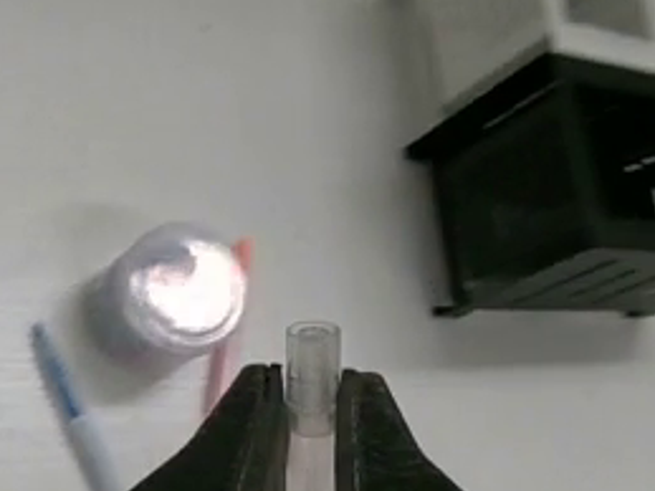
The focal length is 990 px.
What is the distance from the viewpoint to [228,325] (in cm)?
44.7

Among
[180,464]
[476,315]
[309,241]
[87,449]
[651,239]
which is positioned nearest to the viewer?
[180,464]

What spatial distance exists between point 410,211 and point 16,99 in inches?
9.17

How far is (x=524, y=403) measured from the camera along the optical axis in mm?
590

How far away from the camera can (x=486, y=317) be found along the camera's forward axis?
1.955ft

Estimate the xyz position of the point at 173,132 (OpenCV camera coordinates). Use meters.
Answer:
(-0.080, -0.058, 0.521)

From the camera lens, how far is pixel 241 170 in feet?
1.758

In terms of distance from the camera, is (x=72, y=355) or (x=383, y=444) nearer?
(x=383, y=444)

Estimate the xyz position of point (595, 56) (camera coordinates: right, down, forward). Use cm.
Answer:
(14.1, -9.9, 51.9)

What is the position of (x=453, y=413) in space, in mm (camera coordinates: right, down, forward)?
(72, 96, 558)

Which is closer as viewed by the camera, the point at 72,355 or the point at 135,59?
the point at 72,355

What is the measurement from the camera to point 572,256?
1.597 feet

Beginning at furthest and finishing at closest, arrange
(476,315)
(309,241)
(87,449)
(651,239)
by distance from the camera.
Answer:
(476,315) → (309,241) → (651,239) → (87,449)

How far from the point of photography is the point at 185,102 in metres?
0.532

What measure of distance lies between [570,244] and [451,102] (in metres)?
0.142

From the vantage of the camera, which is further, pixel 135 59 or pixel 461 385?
pixel 461 385

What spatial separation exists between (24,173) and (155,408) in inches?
4.97

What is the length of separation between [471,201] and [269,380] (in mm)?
442

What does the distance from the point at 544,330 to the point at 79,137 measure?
0.308 metres

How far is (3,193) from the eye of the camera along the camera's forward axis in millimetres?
461

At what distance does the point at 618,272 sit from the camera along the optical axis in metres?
0.530

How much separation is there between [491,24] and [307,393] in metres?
0.457

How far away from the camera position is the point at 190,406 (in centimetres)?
47.5
